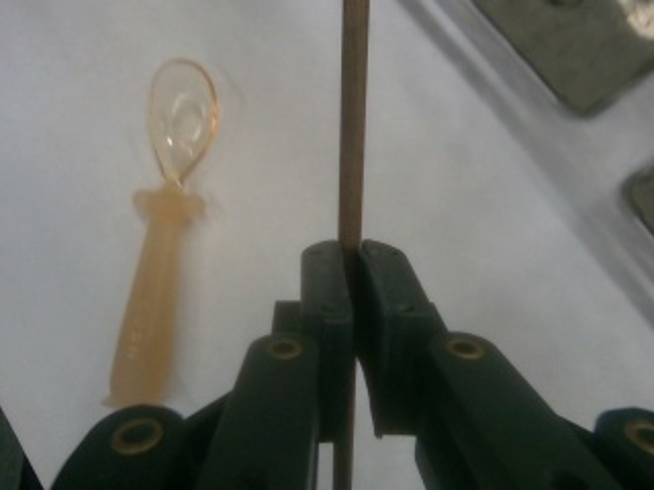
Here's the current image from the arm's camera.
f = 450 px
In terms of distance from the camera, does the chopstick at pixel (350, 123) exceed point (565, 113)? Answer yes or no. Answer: No
